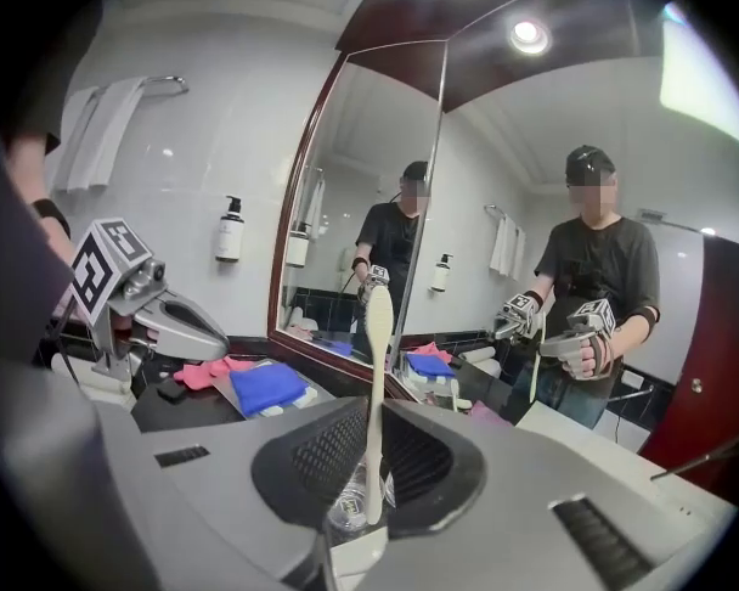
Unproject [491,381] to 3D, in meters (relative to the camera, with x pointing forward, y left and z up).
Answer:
(0.651, -0.526, -0.367)

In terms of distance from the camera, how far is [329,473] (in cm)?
6.4

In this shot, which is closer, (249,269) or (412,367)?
(249,269)

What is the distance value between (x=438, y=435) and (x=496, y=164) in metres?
1.437

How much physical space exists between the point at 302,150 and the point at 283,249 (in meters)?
0.304

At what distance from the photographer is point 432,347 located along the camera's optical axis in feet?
2.577

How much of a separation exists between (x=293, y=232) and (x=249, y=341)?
38.5cm

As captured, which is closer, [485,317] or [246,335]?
[246,335]

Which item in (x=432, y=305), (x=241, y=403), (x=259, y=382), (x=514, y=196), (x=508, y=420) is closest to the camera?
(x=241, y=403)

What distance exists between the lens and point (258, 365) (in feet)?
1.464

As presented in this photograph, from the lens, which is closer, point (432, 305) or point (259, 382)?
point (259, 382)

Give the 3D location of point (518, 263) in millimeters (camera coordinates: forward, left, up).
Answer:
(1081, -1058, 244)

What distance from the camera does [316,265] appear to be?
162.2cm

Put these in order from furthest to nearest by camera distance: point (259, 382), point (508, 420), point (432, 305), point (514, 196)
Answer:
point (514, 196)
point (432, 305)
point (508, 420)
point (259, 382)

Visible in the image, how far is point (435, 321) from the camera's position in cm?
88.0

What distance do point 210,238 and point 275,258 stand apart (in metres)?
0.192

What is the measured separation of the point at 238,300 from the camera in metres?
0.476

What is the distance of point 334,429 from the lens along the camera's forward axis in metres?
0.073

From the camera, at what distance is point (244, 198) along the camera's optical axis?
42.5cm

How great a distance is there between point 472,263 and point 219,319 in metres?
1.139

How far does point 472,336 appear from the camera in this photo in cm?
110.3

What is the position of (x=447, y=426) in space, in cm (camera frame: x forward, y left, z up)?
(6.4, -3.3, -5.6)

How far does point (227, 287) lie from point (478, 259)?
3.767ft
